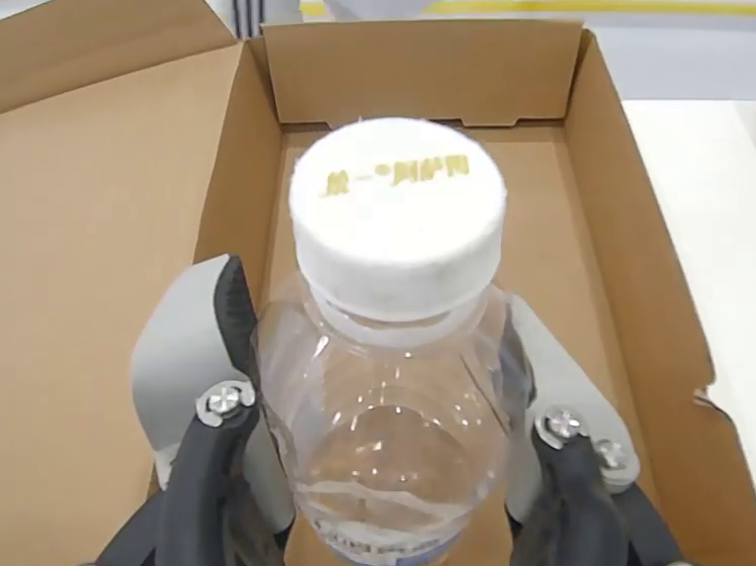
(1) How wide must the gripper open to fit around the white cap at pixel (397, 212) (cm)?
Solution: approximately 3.6 cm
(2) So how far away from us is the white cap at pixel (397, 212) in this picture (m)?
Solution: approximately 0.081 m
